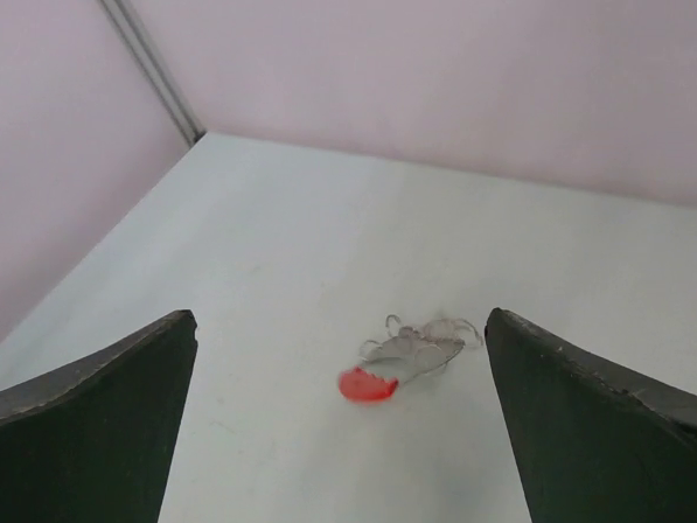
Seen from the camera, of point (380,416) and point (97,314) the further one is point (97,314).
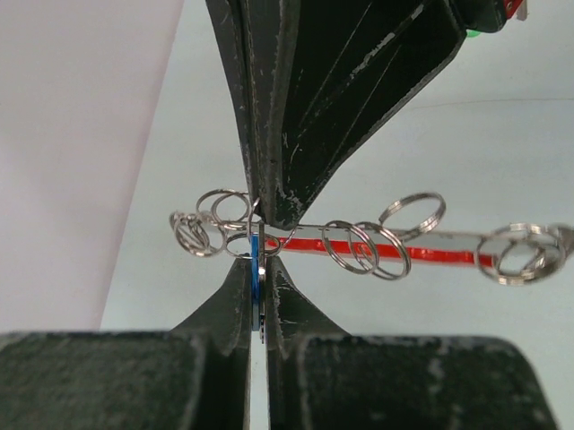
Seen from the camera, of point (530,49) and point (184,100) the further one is point (184,100).
